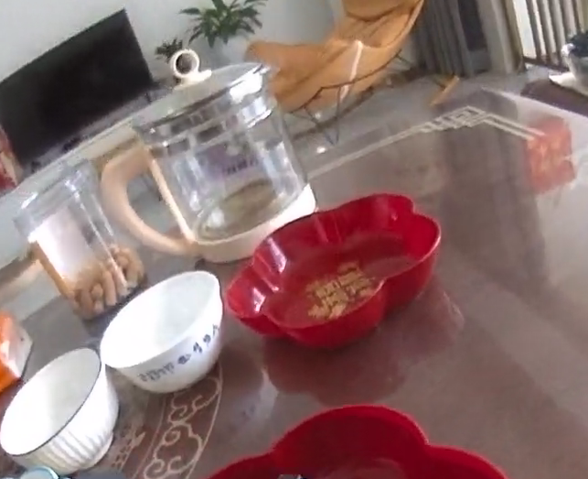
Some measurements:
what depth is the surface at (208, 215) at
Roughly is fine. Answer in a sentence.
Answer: In camera coordinates, the surface at (208, 215) has a depth of 607 mm.
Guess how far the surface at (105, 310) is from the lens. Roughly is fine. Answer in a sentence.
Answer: The depth of the surface at (105, 310) is 636 mm.
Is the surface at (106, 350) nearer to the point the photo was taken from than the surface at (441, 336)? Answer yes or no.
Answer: No.
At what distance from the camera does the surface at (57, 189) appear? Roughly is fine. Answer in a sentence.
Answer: Along the camera's viewing axis, the surface at (57, 189) is 607 mm out.
